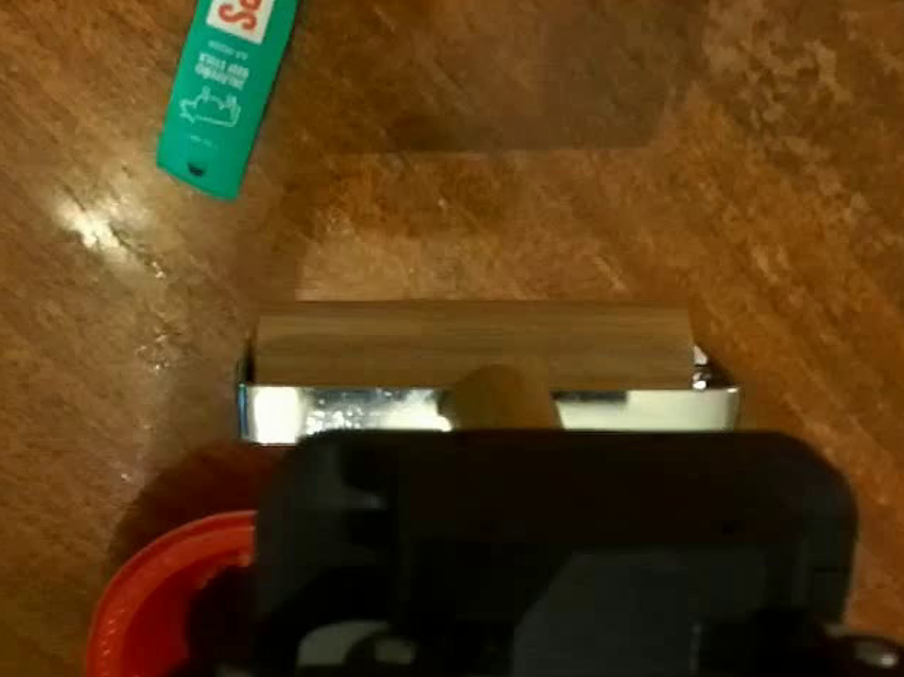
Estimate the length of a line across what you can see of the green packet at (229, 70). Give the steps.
Real span ≈ 3.3 cm
Opposite edges: (182, 55), (271, 84)
Span in pixels = sqrt((271 - 182)^2 + (84 - 55)^2) = 94 px
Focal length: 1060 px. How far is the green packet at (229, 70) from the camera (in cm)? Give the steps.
Distance from the camera = focal length * real span / span in pixels = 1060 * 3.3 / 94 = 37.2 cm
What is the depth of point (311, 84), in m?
0.401
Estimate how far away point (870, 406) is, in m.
0.474
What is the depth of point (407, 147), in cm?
41.3
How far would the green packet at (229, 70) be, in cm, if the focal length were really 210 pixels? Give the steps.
Distance from the camera = focal length * real span / span in pixels = 210 * 3.3 / 94 = 7.4 cm
